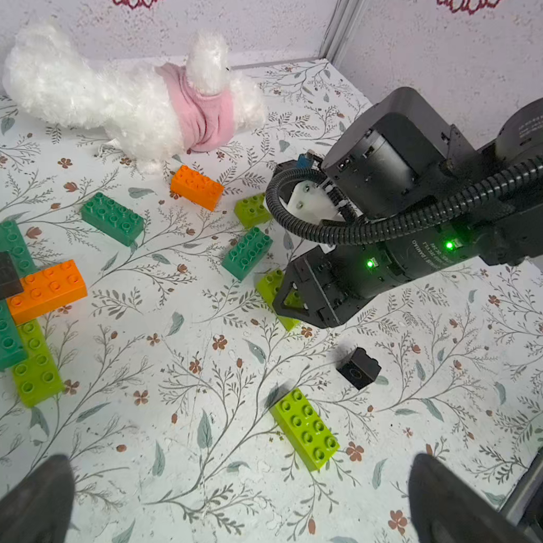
From the camera's angle, does the black square head right if it's pushed at the plush toy? Answer: No.
Is it wrong to say the plush toy isn't to the left of the black square? Answer: Yes.
If the gripper ignored the item closer to the image's bottom edge, which of the plush toy or the loose lime brick located at column 304, row 429 would it pick? Answer: The plush toy.
